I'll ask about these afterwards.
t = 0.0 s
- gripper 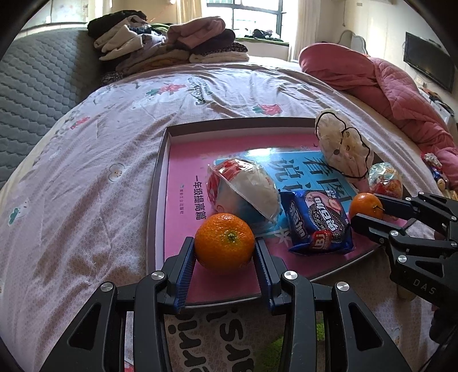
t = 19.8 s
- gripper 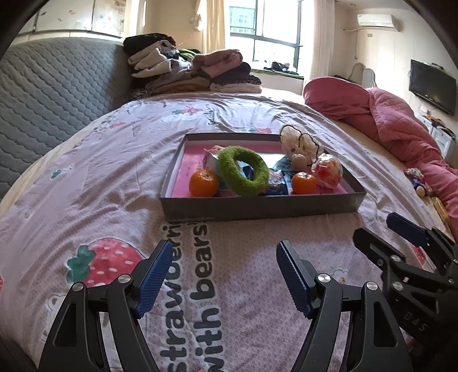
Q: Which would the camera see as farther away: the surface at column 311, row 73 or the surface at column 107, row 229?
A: the surface at column 311, row 73
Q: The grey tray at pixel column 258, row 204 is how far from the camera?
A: 204 millimetres
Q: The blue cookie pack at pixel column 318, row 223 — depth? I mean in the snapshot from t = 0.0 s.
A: 120 millimetres
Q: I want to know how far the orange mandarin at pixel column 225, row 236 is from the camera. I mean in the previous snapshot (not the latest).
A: 103 millimetres
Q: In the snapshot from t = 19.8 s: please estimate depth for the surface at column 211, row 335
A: 111 millimetres
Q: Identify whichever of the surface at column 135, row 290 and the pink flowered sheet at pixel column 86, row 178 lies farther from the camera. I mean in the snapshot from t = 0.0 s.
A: the pink flowered sheet at pixel column 86, row 178
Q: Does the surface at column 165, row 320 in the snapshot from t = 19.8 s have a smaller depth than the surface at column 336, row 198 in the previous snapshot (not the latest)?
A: yes
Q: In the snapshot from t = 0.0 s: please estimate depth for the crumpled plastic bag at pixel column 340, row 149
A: 192 millimetres
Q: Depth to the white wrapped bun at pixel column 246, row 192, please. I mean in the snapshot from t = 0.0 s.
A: 122 millimetres
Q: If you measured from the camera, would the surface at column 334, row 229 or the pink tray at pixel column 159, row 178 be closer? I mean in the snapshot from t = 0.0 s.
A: the surface at column 334, row 229
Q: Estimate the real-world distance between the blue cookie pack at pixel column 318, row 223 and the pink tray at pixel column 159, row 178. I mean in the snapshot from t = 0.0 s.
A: 152 millimetres
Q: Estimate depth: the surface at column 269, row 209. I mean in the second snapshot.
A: 209 millimetres
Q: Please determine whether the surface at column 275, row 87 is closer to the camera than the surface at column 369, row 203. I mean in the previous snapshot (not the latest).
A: no
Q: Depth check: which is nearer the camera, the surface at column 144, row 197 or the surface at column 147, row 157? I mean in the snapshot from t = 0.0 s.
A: the surface at column 144, row 197
